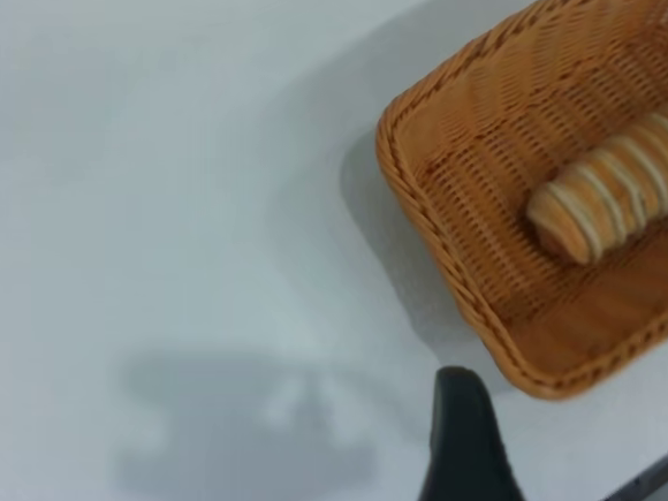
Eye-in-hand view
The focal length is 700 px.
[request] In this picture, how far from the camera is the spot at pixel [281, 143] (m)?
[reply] 0.457 m.
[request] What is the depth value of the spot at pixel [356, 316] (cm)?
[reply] 44.6 cm.
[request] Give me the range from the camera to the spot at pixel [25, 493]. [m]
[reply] 0.411 m.
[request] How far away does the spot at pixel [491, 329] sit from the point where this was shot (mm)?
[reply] 375 mm.
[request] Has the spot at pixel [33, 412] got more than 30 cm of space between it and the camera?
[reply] Yes.
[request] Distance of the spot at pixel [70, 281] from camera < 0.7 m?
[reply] Yes.
